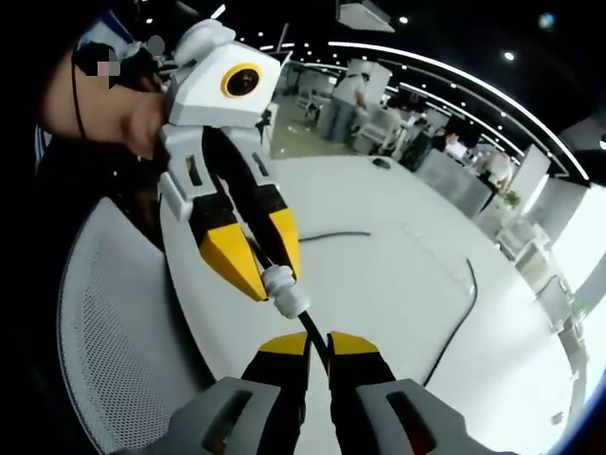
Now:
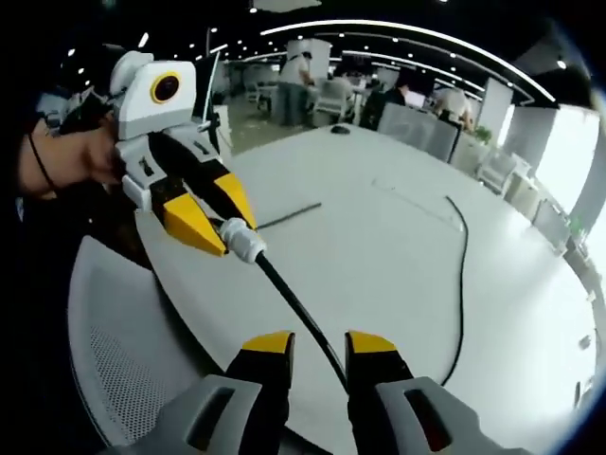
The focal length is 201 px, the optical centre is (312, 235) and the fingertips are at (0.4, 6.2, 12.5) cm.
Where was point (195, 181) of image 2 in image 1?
[246, 204]
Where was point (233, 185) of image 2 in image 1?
[287, 224]
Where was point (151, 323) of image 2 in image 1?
[150, 312]
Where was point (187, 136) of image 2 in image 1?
[248, 145]
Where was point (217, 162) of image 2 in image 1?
[274, 189]
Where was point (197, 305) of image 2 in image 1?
[203, 313]
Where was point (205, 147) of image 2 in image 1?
[265, 165]
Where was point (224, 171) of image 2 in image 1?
[282, 204]
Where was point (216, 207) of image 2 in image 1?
[262, 241]
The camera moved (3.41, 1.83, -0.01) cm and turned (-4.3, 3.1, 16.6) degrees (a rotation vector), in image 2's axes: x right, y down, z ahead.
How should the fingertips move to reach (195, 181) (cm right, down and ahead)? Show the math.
In image 1: (246, 204)
Lens distortion: too large to triangulate
Estimated depth: about 13.6 cm
Right of the camera: about -9.3 cm
Down from the camera: about -4.3 cm
From the fingertips = (right, down, depth) - fingertips = (-9.3, -4.3, 13.6) - (0.4, 6.2, 12.5) = (-9.7, -10.5, 1.1) cm
Would the fingertips close on that exact spot? no
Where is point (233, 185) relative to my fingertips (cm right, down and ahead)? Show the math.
In image 1: (287, 224)
Lens distortion: too large to triangulate
Estimated depth: about 13.4 cm
Right of the camera: about -5.7 cm
Down from the camera: about -3.6 cm
From the fingertips = (right, down, depth) - fingertips = (-5.7, -3.6, 13.4) - (0.4, 6.2, 12.5) = (-6.1, -9.8, 0.9) cm
Would the fingertips close on that exact spot? no
